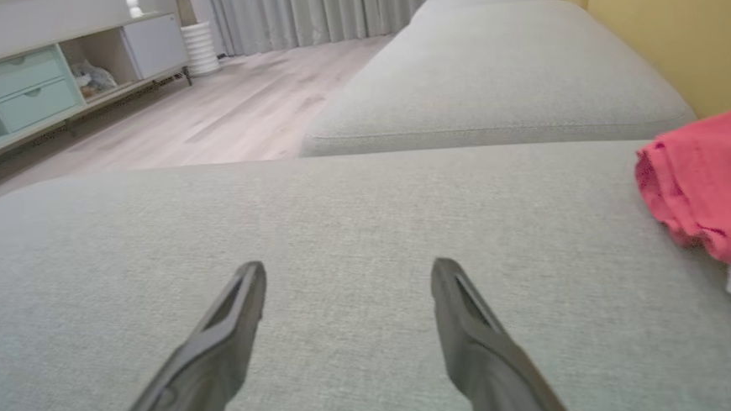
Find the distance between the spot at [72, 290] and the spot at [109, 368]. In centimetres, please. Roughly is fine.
10 cm

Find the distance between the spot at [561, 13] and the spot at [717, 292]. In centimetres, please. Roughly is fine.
104 cm

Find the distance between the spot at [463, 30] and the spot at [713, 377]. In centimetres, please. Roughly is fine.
94 cm

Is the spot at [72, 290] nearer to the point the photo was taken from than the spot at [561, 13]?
yep

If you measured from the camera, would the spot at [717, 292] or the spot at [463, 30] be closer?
the spot at [717, 292]

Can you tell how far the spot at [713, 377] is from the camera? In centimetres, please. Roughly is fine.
17 cm

